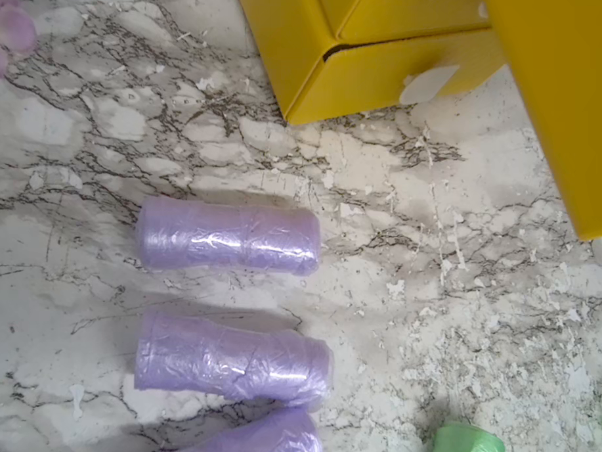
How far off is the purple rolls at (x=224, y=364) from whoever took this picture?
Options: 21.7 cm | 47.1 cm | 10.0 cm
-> 21.7 cm
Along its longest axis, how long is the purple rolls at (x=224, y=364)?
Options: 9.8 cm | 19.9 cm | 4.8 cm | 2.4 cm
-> 9.8 cm
